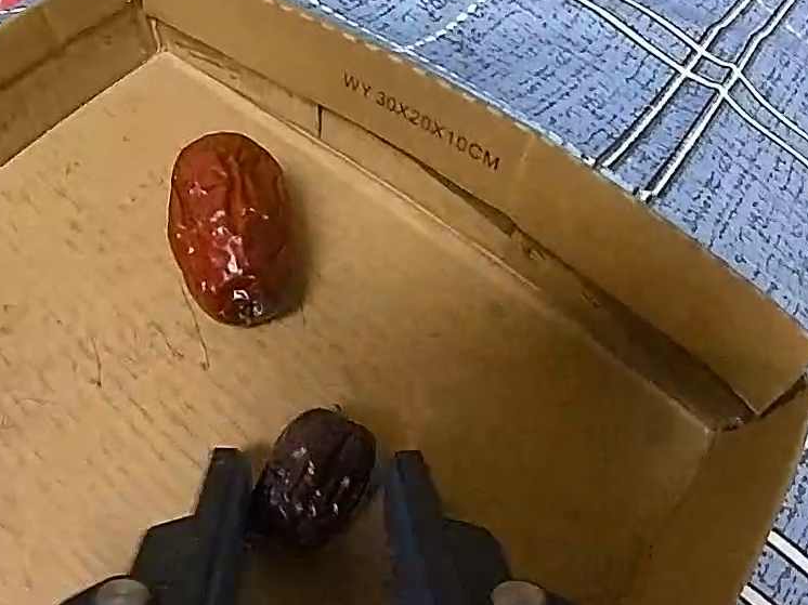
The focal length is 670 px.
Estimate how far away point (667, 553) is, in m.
0.111
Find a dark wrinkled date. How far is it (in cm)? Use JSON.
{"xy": [317, 475], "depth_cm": 11.3}
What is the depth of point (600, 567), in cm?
11.7
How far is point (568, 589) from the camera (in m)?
0.115
